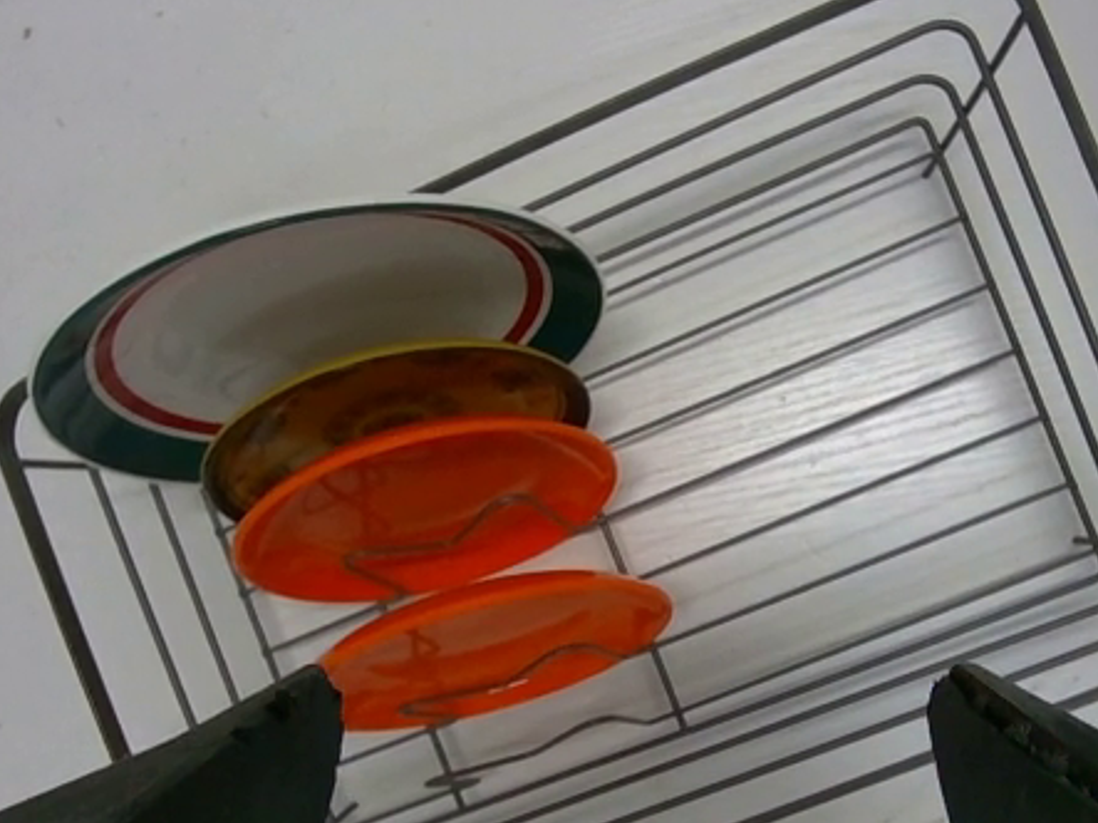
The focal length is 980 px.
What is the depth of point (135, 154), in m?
0.469
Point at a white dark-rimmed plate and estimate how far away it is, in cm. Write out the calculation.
Location: (311, 303)
Opposite edges: (38, 412), (571, 241)
Apparent size = √((571 - 38)² + (412 - 241)²) = 560 px
Real size ≈ 17.9 cm
Distance = focal length × real size / apparent size = 980 × 17.9 / 560 = 31.3 cm
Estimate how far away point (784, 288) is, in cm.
43.4
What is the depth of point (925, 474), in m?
0.430
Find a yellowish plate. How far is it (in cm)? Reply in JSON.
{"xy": [397, 397], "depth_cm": 33.9}
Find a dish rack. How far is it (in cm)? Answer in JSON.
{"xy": [1032, 427], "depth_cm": 42.3}
